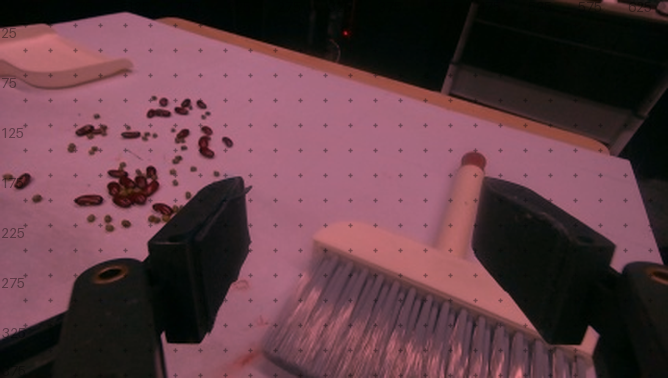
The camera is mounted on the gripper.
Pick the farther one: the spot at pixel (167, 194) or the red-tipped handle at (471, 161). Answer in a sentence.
Comparing the spot at pixel (167, 194) with the red-tipped handle at (471, 161), the object at greater depth is the red-tipped handle at (471, 161).
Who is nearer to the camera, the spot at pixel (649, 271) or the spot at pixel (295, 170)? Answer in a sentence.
Of the spot at pixel (649, 271) and the spot at pixel (295, 170), the lower depth value goes to the spot at pixel (649, 271).
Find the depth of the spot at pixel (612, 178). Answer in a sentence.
The distance from the camera to the spot at pixel (612, 178) is 34.7 centimeters.
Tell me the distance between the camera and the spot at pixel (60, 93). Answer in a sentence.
The spot at pixel (60, 93) appears at a camera distance of 35.7 centimeters.
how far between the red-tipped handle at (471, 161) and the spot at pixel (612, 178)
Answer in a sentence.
The 3D distance between the red-tipped handle at (471, 161) and the spot at pixel (612, 178) comes to 16.0 centimeters.
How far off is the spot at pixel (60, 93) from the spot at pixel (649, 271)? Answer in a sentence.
The estimated distance from the spot at pixel (60, 93) to the spot at pixel (649, 271) is 46.8 centimeters.
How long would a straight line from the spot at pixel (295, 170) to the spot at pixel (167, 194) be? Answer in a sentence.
distance from the spot at pixel (295, 170) to the spot at pixel (167, 194) is roughly 10.2 centimeters
